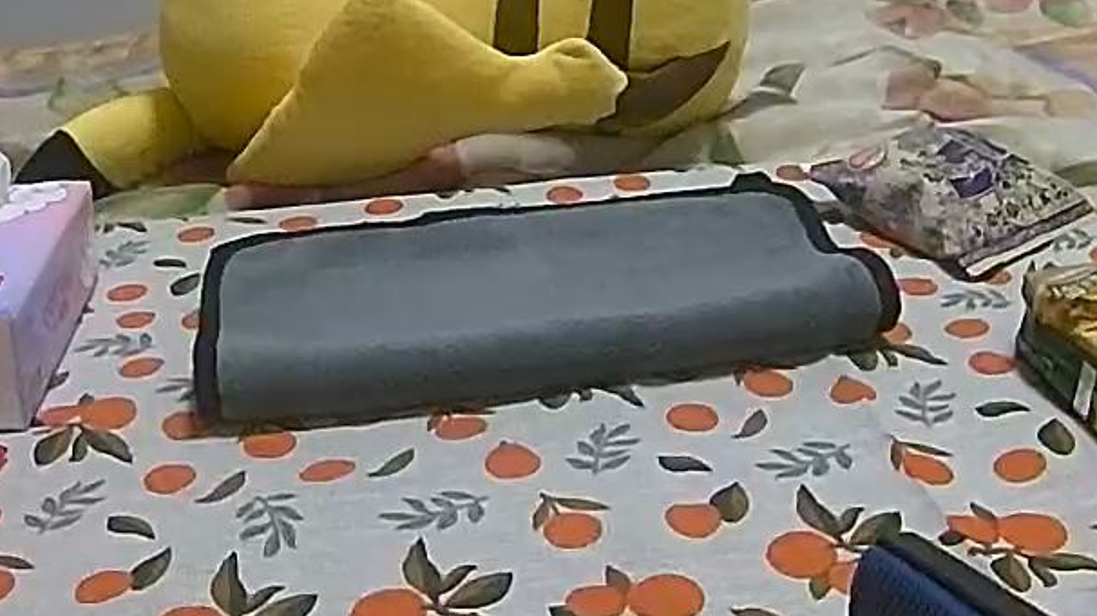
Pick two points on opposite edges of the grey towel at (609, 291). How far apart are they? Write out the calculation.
Physical size ≈ 30.8 cm
Opposite edges: (193, 339), (886, 260)
Size in the image = √((886 − 193)² + (339 − 260)²) = 697 px
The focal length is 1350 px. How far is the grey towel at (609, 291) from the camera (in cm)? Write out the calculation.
Distance from the camera = focal length × physical size ÷ size in the image = 1350 × 30.8 ÷ 697 = 59.7 cm
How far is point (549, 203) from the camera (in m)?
0.749
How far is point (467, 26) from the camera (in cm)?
83.2
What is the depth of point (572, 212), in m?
0.718
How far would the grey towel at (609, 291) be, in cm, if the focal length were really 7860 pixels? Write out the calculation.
Distance from the camera = focal length × physical size ÷ size in the image = 7860 × 30.8 ÷ 697 = 347.3 cm
